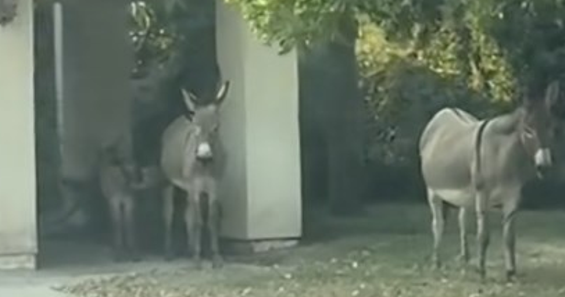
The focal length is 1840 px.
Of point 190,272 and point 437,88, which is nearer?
point 190,272

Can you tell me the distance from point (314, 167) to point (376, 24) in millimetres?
9725

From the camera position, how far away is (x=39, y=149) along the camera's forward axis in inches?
937

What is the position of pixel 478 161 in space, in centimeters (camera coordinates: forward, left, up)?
(1550, -165, -11)

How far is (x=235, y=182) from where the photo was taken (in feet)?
59.6

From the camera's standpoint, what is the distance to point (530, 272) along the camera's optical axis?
16031 mm

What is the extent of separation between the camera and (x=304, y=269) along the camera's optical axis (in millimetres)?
16353

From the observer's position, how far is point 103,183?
754 inches

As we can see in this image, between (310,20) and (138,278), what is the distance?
166 inches

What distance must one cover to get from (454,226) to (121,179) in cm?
381

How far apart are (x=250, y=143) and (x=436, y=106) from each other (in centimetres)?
638

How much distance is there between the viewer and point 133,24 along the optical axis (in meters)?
24.4

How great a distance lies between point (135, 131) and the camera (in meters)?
22.2

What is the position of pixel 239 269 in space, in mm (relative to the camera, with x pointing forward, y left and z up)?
(16617, 389, -1097)

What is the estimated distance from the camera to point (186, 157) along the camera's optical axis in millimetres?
17639

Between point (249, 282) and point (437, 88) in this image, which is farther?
point (437, 88)

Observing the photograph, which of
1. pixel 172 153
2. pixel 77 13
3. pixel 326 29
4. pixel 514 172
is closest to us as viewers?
pixel 326 29

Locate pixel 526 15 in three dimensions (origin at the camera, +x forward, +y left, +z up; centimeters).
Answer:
(1939, -258, 140)

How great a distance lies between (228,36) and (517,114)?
3955 millimetres

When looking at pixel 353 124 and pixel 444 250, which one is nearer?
pixel 444 250

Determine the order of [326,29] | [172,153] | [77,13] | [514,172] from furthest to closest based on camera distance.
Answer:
[77,13], [172,153], [514,172], [326,29]

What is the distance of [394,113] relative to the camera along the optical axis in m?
24.2

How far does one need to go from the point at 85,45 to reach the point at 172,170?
4.72 metres
